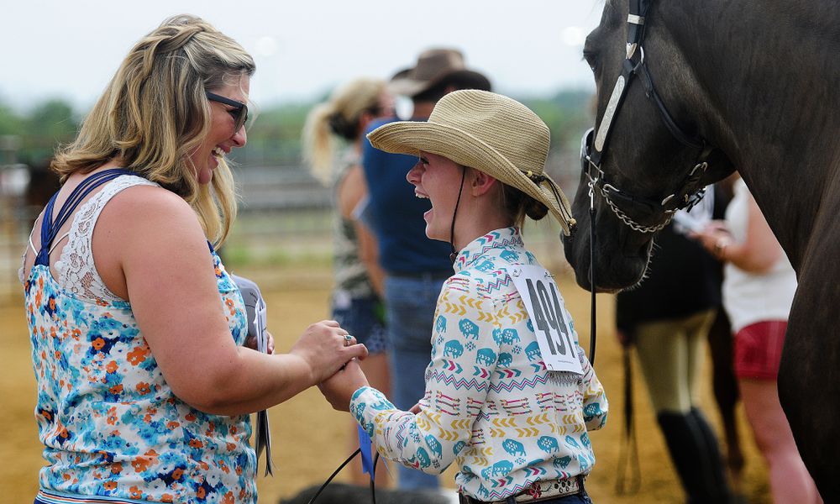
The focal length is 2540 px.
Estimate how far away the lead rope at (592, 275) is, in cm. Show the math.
Endpoints: (592, 184), (592, 366)
Physical span ≈ 30.4 cm
Span in the image = 366 − 184 = 182 px
Distance from the camera = focal length × physical span / span in the image = 2540 × 30.4 / 182 = 424.3 cm
